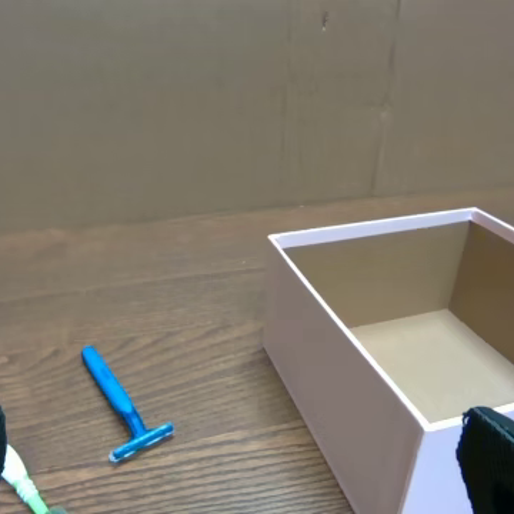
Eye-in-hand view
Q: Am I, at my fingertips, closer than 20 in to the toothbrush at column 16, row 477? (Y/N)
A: Y
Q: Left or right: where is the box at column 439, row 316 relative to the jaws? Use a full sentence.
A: In the photo, the box at column 439, row 316 is found to the right of the gripper.
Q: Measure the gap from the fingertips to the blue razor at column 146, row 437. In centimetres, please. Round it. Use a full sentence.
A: The Euclidean distance from the gripper fingertips to the blue razor at column 146, row 437 is 22 cm.
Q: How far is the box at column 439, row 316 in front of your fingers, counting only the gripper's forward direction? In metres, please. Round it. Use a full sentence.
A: Along where the gripper points, the separation between its tips and the box at column 439, row 316 is 0.29 m.
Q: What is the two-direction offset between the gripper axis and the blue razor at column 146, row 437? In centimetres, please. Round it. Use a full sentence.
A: To line the gripper up with the blue razor at column 146, row 437 in its own frame, it should move 6 cm to the left and 16 cm down.
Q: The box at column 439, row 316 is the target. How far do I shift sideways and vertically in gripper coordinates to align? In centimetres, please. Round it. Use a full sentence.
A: To line the gripper up with the box at column 439, row 316 in its own frame, it should move 19 cm to the right and 16 cm down.
